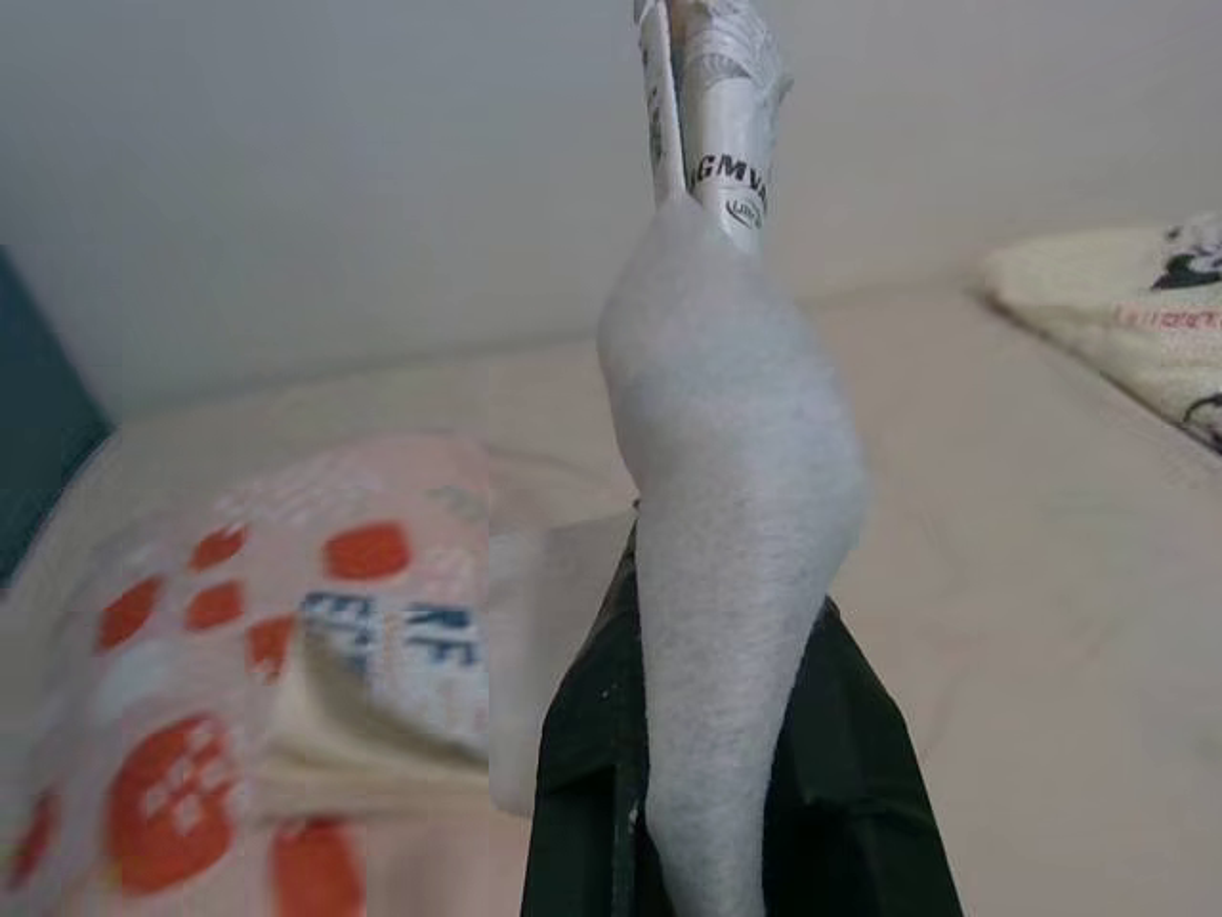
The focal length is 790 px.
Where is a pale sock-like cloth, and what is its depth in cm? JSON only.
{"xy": [736, 438], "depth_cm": 7.1}
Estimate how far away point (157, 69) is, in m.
0.832
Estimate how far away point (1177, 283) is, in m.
0.940
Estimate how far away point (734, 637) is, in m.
0.062
